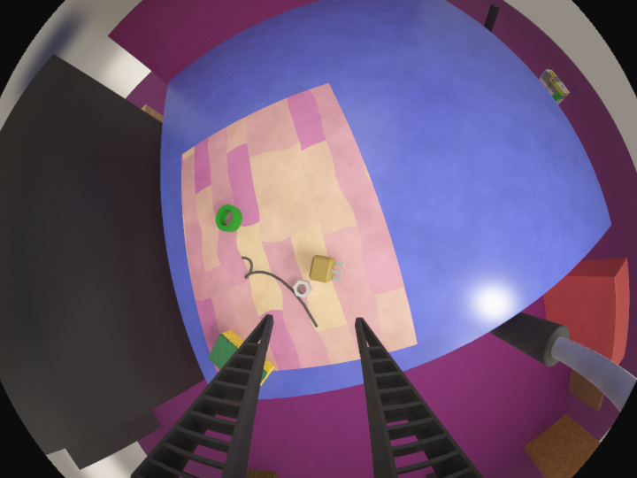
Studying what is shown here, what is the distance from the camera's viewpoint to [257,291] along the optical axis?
0.368 m

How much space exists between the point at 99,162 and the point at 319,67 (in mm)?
721

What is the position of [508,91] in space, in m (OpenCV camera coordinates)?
(0.456, -0.354, 0.287)

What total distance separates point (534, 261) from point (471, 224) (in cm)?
16.6

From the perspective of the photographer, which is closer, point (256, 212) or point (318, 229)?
point (318, 229)

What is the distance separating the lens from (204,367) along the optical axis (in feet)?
1.250

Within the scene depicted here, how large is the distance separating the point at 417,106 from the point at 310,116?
21.5cm

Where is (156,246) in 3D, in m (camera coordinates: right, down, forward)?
(-0.557, 0.026, 0.598)

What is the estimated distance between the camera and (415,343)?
0.979ft

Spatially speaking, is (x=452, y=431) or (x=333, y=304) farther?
(x=452, y=431)

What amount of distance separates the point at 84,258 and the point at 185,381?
0.464 m

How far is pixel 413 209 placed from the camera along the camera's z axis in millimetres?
323

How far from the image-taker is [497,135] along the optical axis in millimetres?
293

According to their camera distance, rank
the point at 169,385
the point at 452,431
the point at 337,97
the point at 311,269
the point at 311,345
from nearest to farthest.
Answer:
the point at 311,269, the point at 311,345, the point at 337,97, the point at 169,385, the point at 452,431

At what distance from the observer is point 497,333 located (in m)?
0.407

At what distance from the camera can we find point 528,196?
0.884ft

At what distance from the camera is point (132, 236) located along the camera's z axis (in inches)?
19.92

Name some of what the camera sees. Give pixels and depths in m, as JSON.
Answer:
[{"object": "nut", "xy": [297, 289], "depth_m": 0.343}, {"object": "charger", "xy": [325, 269], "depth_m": 0.302}]
